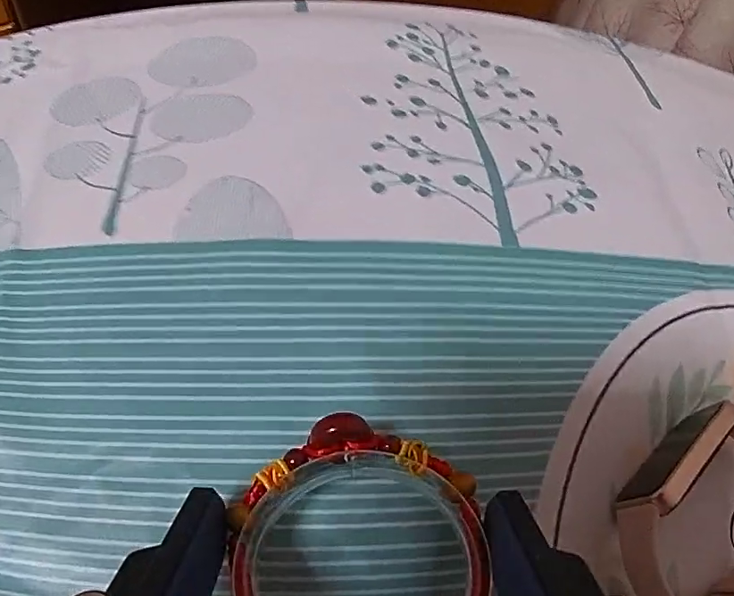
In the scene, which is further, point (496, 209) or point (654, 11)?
point (654, 11)

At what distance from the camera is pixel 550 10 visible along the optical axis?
751 millimetres

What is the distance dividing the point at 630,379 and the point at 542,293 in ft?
0.126

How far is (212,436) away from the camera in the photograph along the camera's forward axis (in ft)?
0.430

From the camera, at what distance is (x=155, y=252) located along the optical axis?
0.511 ft

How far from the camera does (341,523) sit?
0.124 m

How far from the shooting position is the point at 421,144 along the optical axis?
0.618 ft

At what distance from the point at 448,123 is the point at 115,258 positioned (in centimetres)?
12.5

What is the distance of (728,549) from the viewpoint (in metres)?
0.128

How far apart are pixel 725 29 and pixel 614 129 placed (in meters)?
0.416

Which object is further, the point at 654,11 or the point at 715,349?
the point at 654,11

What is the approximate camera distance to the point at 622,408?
5.81 inches

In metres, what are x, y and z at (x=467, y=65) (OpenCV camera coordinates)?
(0.043, -0.099, 0.216)

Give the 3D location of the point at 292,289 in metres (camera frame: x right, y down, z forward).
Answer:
(-0.021, -0.003, 0.154)

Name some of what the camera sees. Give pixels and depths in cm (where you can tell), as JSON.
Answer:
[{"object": "red-and-clear round bangle", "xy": [358, 576]}, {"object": "round floral-print plate", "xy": [638, 367], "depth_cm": 15.5}]

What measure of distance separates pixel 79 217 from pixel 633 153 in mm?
210

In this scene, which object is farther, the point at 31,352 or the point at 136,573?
the point at 31,352

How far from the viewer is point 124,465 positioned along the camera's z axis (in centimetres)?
12.5
